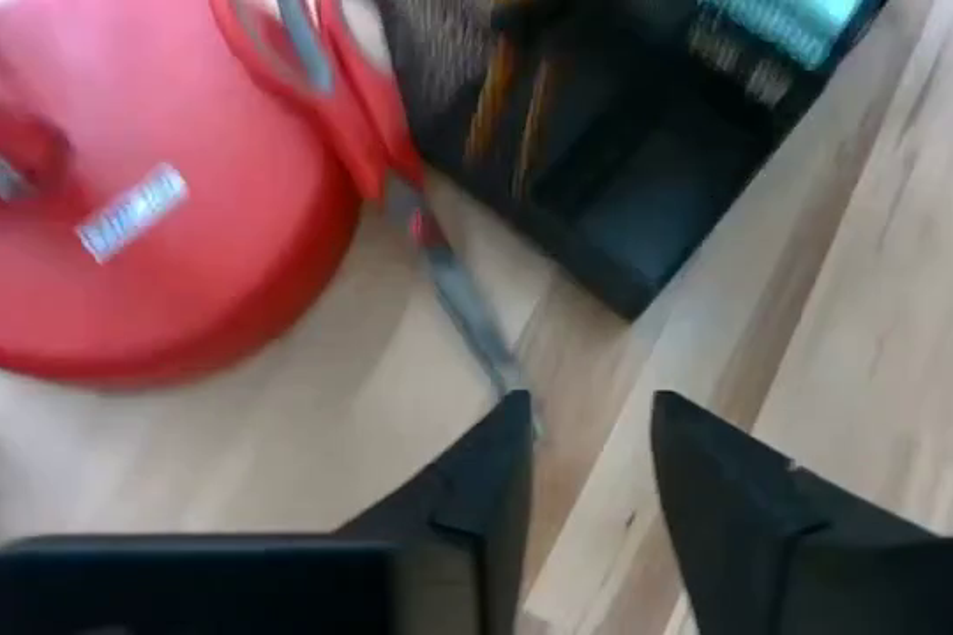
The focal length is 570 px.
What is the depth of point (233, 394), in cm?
18.7
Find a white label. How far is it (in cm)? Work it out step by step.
Location: (135, 209)
Edge pixels: (85, 250), (181, 175)
Size in the image = √((181 - 85)² + (250 - 175)²) = 122 px
True size ≈ 3.5 cm
Distance from the camera = focal length × true size / size in the image = 570 × 3.5 / 122 = 16.4 cm
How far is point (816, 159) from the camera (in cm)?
22.8
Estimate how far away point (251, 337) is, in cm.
18.1
